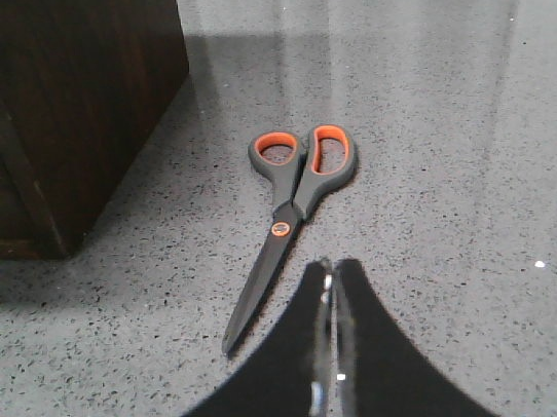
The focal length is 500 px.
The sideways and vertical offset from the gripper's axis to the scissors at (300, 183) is 0.7 inches to the left and 2.3 inches down.
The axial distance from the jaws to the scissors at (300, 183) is 8.0 inches.
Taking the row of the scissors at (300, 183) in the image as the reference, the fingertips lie below it.
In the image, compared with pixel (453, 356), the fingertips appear higher.
